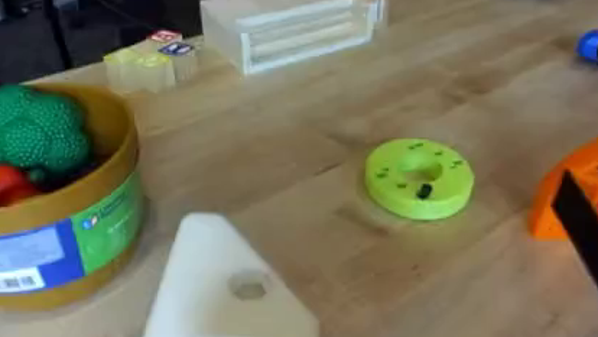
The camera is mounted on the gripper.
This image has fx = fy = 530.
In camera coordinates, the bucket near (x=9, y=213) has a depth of twenty-nine centimetres.
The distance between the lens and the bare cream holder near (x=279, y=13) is sixty-four centimetres.
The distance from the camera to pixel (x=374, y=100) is fifty-seven centimetres.
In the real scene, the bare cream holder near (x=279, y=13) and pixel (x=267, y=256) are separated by thirty-five centimetres, point to point.
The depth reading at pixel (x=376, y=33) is seventy-one centimetres.
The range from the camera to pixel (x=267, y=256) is thirty-nine centimetres.
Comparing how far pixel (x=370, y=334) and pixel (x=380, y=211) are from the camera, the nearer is pixel (x=370, y=334).
